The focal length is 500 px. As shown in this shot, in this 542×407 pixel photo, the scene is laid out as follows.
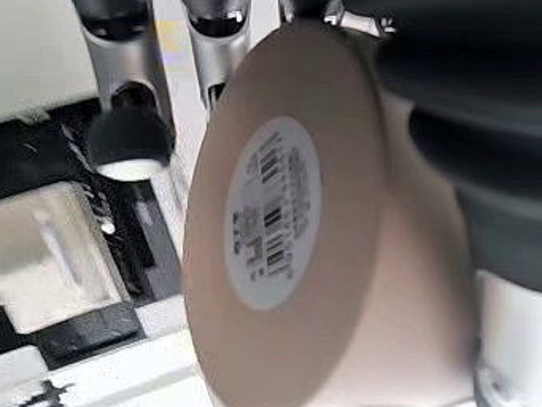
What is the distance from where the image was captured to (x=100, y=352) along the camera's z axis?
115.6 centimetres

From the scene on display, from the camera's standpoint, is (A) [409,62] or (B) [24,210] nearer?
(A) [409,62]

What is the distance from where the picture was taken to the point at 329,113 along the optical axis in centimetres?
9.4

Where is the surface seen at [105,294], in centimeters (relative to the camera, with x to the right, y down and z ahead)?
(-36.6, 20.2, 111.2)

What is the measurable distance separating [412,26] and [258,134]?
55 mm

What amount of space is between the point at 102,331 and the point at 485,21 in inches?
47.42

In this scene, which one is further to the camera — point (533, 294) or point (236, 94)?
point (236, 94)

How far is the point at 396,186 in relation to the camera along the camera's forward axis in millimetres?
80

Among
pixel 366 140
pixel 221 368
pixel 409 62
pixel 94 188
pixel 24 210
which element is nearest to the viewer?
pixel 409 62

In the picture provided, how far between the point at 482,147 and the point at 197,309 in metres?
0.086

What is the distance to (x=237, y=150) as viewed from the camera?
0.121 meters

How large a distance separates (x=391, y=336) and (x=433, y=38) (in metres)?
0.047

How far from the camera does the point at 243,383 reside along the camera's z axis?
0.338ft

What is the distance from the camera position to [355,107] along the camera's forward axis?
88mm

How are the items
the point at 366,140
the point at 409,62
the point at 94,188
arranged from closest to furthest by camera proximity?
the point at 409,62 → the point at 366,140 → the point at 94,188

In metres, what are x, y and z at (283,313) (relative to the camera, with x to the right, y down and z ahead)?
(0.002, 0.021, 0.095)

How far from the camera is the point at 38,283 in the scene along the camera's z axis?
42.64 inches

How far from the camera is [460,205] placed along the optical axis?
0.072m

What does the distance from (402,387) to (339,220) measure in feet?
0.105

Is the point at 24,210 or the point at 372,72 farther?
the point at 24,210

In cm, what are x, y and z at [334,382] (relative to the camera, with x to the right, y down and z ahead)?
(1.1, 3.0, 8.2)

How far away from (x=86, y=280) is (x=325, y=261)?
3.599ft

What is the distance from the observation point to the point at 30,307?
3.595 ft
